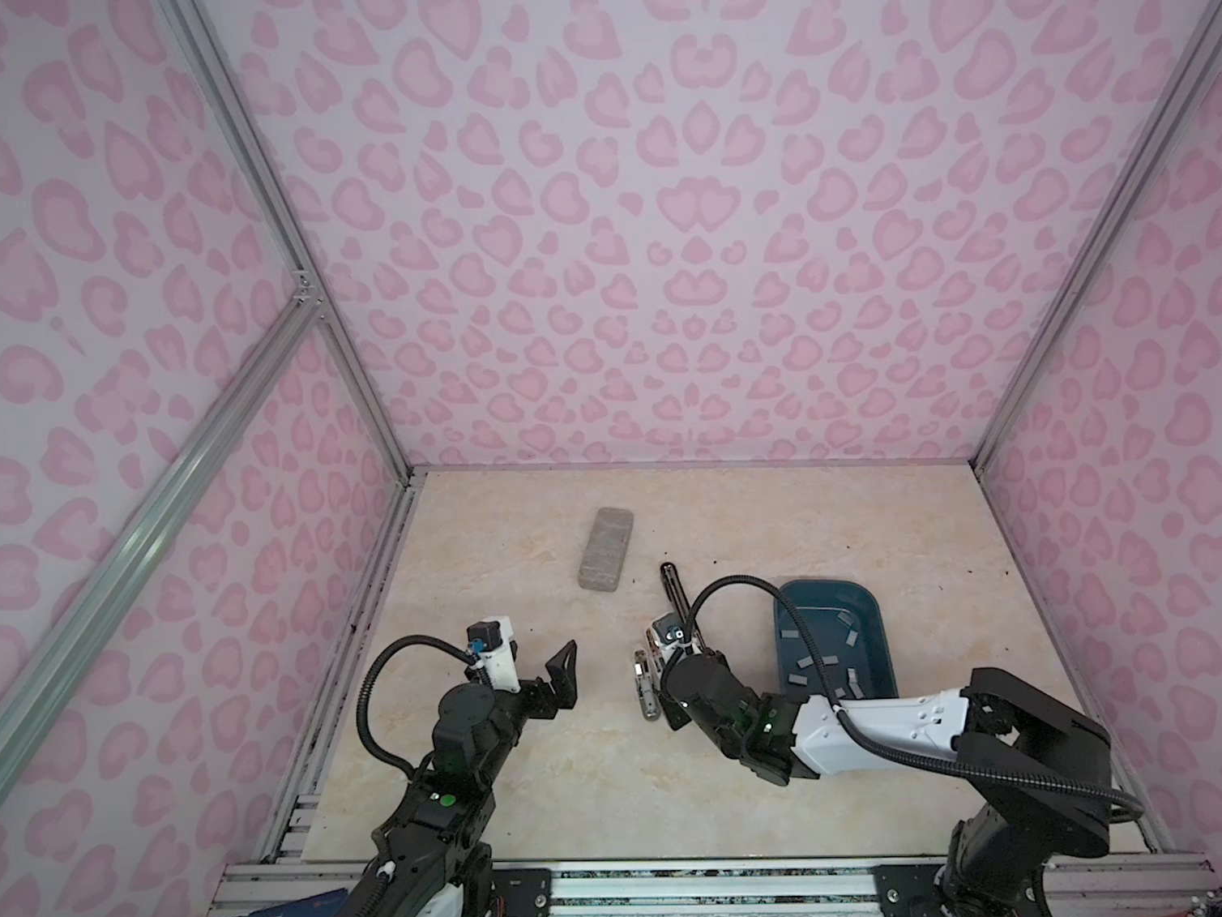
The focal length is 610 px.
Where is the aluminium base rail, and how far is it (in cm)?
(1088, 893), 76.0 cm
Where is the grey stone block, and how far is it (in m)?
(604, 563), 1.046 m
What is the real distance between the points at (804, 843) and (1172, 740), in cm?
52.8
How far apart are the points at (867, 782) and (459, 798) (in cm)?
54.7
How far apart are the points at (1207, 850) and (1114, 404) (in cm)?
61.7
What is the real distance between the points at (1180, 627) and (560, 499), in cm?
99.1
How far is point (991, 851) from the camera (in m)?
0.571
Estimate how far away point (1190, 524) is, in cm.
80.1
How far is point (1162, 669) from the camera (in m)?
0.844
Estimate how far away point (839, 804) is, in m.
0.824
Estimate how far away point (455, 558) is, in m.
1.097
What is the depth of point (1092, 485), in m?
0.974
